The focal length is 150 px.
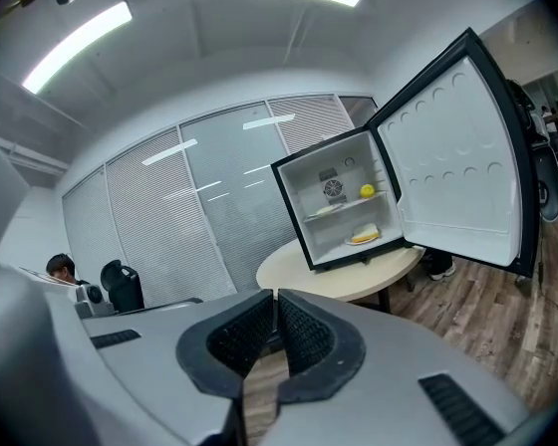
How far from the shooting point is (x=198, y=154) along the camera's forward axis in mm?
1434

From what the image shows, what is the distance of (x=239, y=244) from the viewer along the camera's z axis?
4.988 ft

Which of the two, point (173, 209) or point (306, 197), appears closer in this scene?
point (306, 197)

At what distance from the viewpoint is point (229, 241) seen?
150.0 cm

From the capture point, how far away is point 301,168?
0.669 metres

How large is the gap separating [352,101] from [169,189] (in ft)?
9.891

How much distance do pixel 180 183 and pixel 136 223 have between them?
2.344 ft

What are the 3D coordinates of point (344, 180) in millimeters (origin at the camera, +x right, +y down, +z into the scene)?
(320, -206, 689)

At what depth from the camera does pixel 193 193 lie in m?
1.431

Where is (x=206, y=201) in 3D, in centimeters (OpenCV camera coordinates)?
(-74.9, -22.0, 145.6)

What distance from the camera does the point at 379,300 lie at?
0.911m

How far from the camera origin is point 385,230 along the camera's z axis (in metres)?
0.573

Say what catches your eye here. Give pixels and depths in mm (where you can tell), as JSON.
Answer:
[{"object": "seated person", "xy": [60, 265]}, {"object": "plate", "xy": [350, 242], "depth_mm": 597}]

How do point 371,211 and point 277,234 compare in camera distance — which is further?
point 277,234

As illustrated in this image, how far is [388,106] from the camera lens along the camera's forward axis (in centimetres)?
29.9

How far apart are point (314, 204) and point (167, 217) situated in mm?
1504

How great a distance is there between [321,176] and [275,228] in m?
0.957

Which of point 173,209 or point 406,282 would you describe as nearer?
point 406,282
